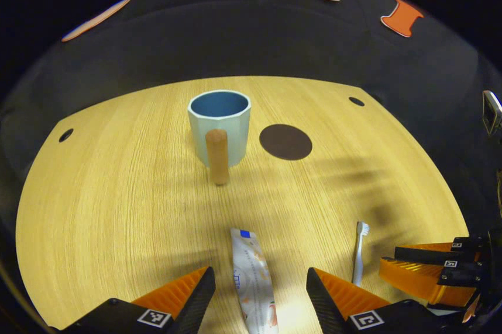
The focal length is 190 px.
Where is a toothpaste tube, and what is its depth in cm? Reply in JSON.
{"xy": [253, 287], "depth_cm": 16.8}
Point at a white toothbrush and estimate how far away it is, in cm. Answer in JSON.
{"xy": [360, 252], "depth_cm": 20.8}
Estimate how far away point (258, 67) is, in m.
0.405
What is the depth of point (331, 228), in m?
0.229
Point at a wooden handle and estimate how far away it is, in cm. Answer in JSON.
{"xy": [217, 156], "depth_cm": 18.0}
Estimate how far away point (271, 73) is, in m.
0.433
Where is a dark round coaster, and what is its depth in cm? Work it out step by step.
Location: (285, 142)
Edges: (259, 134), (311, 149)
Span in pixels = √((311 - 259)² + (149 - 134)²) = 54 px
Real span ≈ 9.1 cm
Distance from the camera = focal length × real span / span in pixels = 190 × 9.1 / 54 = 32.0 cm
